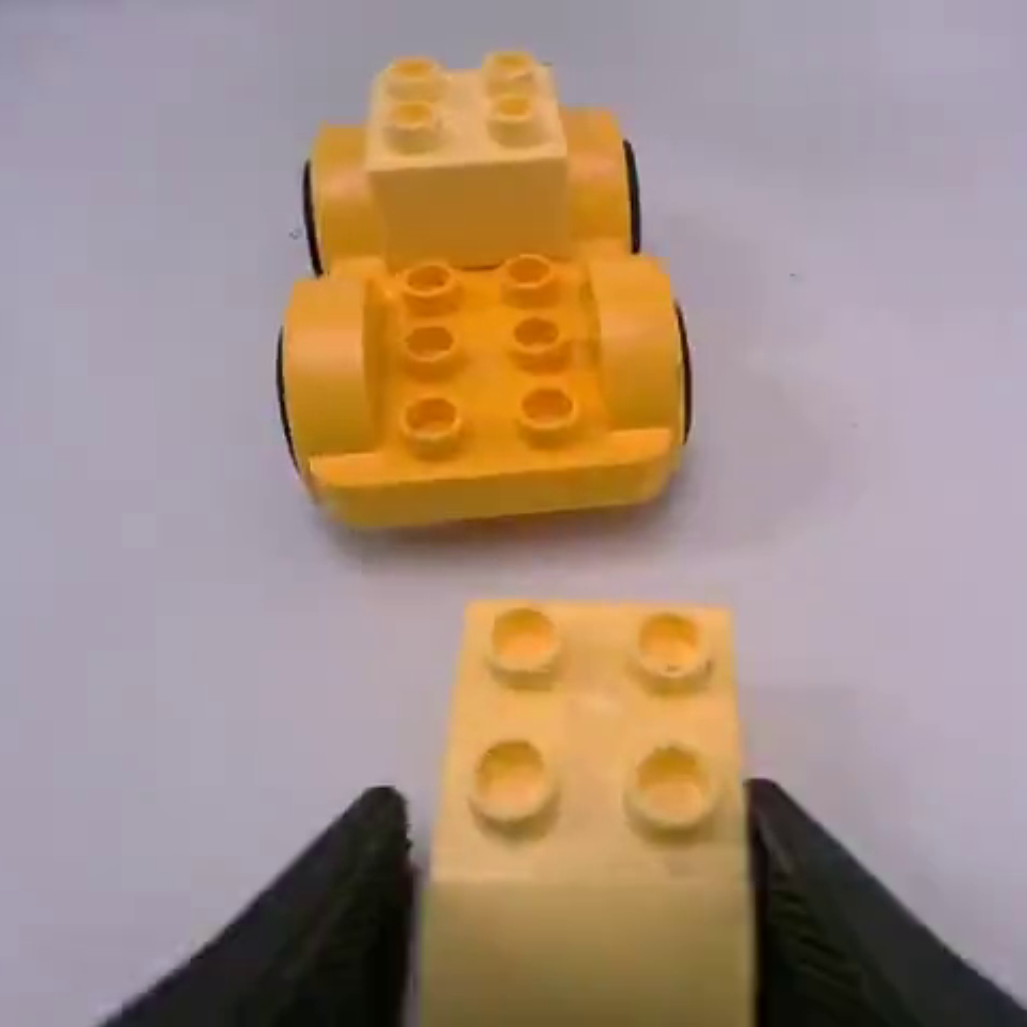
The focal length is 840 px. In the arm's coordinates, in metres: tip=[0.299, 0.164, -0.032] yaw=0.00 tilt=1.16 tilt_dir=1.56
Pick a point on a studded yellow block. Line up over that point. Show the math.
Studded yellow block: pixel (589, 893)
Going straight down, the gripper lands at: (575, 831)
Error right in the picture ≈ 0.001 m
Error up in the picture ≈ -0.010 m
Picture right, in the arm's axes = (cos(yaw), sin(yaw)) = (cos(0.00), sin(0.00)) = (1.000, 0.000)
Picture up, in the arm's axes = (-sin(yaw), cos(yaw)) = (0.000, 1.000)
Move = error right * picture right + error up * picture up = 0.001 * (1.000, 0.000) + (-0.010) * (0.000, 1.000) = (0.001, -0.010) m
Goal = tip + move = (0.299, 0.164) + (0.001, -0.010) = (0.300, 0.154) m
Distance to move = sqrt(0.001^2 + (-0.010)^2) = 0.010 m
Lined up before the move (within 0.02 m)? 0.010 < 0.02, so yes
